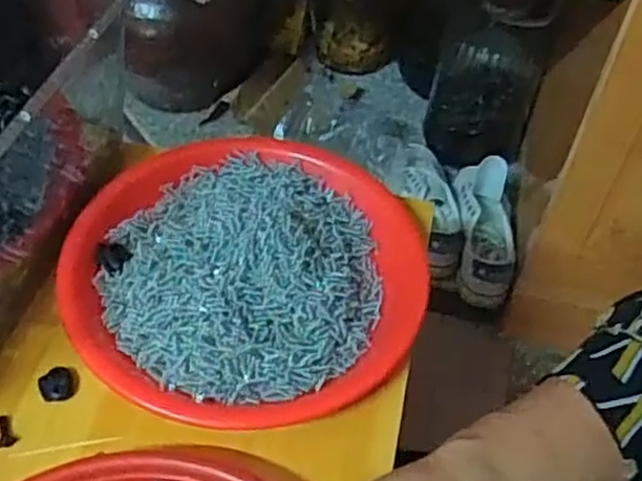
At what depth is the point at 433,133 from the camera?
1.24m

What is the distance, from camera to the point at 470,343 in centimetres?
117.4

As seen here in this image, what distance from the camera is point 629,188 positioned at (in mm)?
859

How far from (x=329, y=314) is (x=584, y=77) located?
65.3cm

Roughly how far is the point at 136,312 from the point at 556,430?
248 millimetres

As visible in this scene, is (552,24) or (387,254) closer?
(387,254)

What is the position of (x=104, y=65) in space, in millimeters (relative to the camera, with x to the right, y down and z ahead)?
(-341, -275, 1170)

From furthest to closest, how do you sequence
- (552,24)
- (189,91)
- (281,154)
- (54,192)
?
1. (189,91)
2. (552,24)
3. (281,154)
4. (54,192)

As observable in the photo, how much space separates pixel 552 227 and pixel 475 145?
1.175ft

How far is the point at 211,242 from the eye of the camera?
48.1cm

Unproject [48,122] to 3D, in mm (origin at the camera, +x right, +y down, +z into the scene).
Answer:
(-197, -86, 538)

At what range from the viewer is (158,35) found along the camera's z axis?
1.16 metres

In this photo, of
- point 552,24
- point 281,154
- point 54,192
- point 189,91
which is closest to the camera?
point 54,192

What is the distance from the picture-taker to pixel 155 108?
1.28m

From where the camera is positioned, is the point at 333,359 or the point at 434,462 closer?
the point at 434,462

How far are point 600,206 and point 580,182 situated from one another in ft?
0.15

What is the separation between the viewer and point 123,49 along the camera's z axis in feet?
3.80

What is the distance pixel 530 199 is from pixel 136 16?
66.0 centimetres

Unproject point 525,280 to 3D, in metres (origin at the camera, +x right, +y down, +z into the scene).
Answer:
(0.281, 0.055, 1.038)

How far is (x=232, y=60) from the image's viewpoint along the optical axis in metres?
1.31

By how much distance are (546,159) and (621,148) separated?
31.0 centimetres

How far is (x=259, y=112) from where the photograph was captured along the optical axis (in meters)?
1.40

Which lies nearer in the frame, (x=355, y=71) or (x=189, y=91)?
(x=189, y=91)
